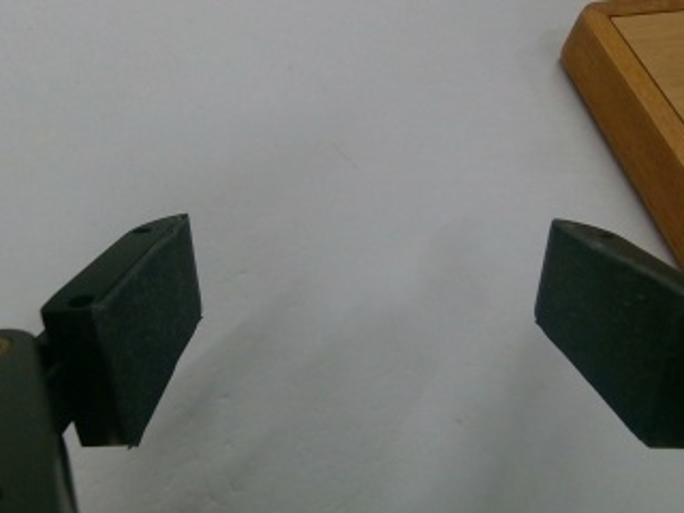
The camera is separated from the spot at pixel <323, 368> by 12 centimeters.
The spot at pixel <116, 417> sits 7 centimeters from the camera.
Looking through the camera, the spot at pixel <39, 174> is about 15 centimeters away.
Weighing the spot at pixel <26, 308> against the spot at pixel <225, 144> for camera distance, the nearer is the spot at pixel <26, 308>.
